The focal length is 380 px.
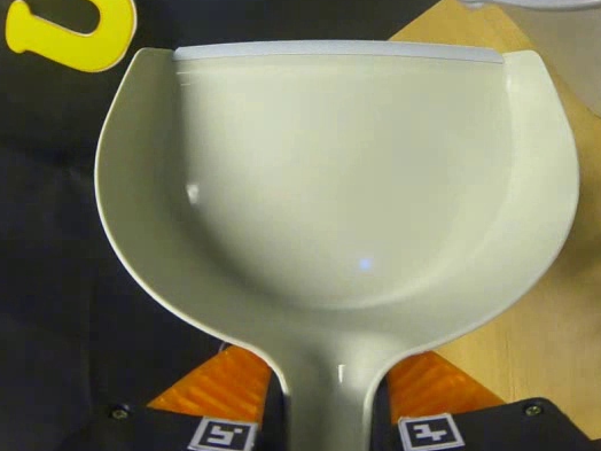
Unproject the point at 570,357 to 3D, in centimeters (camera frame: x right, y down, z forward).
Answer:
(21.3, 13.5, 22.3)

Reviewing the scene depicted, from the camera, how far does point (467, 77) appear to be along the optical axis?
0.144 meters

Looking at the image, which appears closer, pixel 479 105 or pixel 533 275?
pixel 533 275

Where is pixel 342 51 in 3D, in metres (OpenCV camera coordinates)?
(0.018, -0.088, 0.147)

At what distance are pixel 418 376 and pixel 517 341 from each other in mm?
233

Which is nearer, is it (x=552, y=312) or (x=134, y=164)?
(x=134, y=164)

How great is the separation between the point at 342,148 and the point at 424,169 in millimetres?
38

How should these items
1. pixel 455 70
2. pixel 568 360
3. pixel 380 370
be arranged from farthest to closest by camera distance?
1. pixel 568 360
2. pixel 455 70
3. pixel 380 370

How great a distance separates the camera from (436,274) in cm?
14.4

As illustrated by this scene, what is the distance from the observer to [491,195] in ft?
0.475

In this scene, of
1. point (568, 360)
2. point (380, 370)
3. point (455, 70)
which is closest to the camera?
point (380, 370)

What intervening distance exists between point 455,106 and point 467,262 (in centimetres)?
7.9

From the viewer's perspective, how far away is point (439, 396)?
0.090 metres

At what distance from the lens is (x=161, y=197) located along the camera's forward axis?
15.7 cm

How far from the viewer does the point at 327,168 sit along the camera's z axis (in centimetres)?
15.5

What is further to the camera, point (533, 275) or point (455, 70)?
point (455, 70)

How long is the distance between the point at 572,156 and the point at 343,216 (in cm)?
9.8

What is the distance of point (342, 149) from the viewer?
0.154m

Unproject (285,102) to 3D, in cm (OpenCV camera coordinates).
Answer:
(-0.7, -6.2, 15.5)

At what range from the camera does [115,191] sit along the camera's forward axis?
5.41 inches

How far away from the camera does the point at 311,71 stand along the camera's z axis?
15.2cm

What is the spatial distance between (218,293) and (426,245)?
87 millimetres

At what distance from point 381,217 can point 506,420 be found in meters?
0.105
